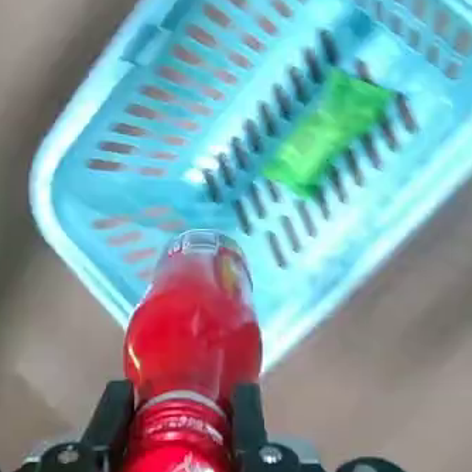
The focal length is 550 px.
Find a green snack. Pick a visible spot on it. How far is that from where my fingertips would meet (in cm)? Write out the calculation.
Where the fingertips would meet: pixel (185, 407), depth ≈ 15.6 cm
Green snack: pixel (352, 103), depth ≈ 47.5 cm
Forward = object depth - fingertip depth = 47.5 - 15.6 = 31.9 cm
Right of the fingertips ≈ 12.8 cm
Down from the fingertips ≈ -15.2 cm
Total distance = sqrt(forward^2 + right^2 + down^2) = sqrt(31.9^2 + 12.8^2 + (-15.2)^2) = 37.6 cm
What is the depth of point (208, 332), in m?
0.174
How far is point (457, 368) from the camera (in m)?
0.486
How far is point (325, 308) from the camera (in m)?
0.351
